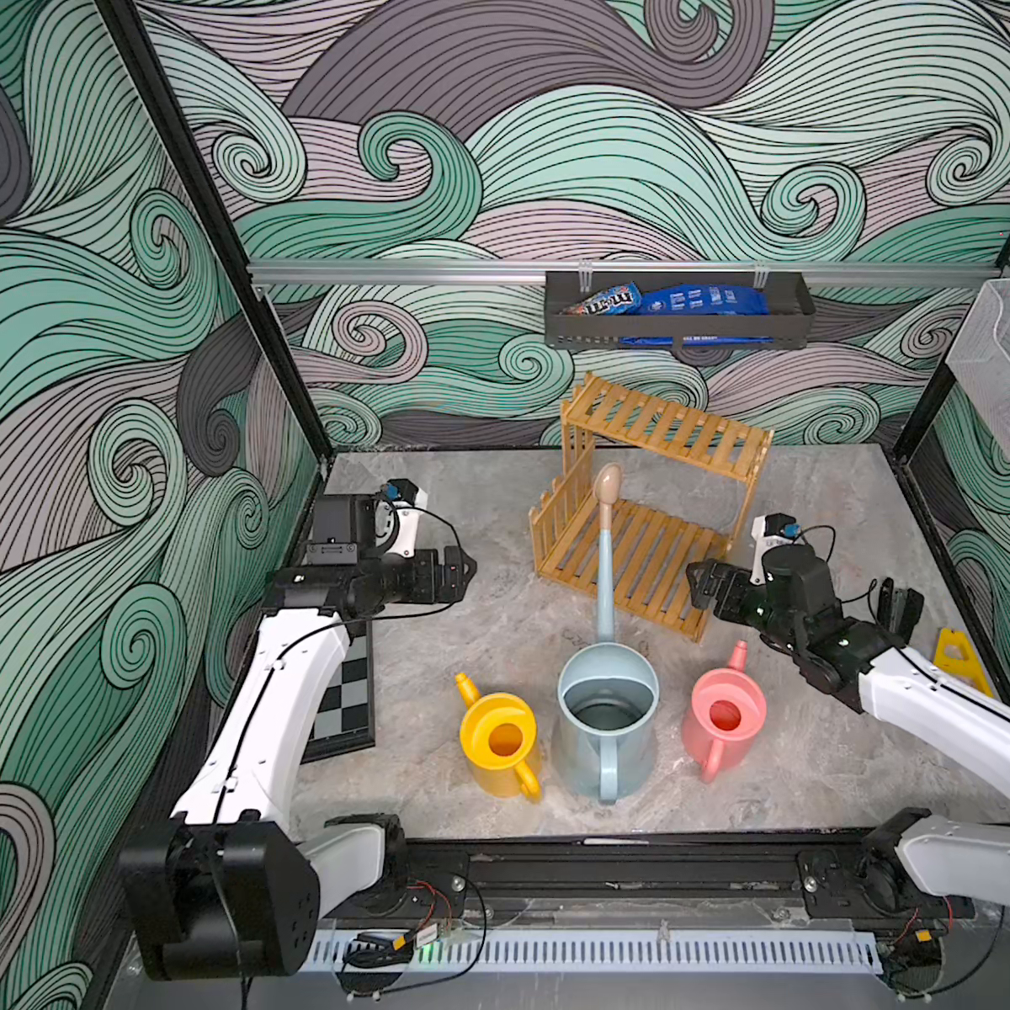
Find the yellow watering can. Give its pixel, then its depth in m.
(499, 730), 0.764 m
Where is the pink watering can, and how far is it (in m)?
(725, 710), 0.795 m
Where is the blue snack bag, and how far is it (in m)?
(675, 298), 0.943 m
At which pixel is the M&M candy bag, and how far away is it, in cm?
(624, 300), 93.4 cm
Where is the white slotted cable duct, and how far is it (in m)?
(440, 954), 0.706 m
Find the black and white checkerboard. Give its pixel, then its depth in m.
(346, 721), 0.847 m
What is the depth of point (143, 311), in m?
0.776
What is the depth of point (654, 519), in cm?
110.1
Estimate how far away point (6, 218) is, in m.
0.594
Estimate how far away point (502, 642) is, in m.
0.969
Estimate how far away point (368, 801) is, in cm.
81.4
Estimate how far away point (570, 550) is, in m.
1.054
